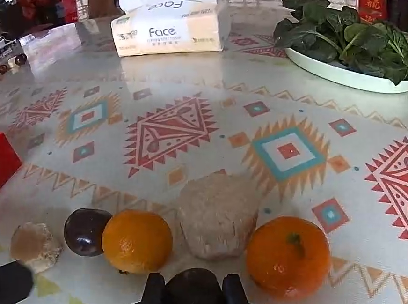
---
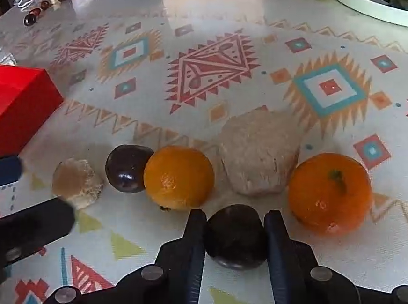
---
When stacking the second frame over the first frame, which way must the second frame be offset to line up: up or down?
down

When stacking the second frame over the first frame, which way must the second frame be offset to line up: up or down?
down

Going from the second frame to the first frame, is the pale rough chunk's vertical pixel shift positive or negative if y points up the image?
negative

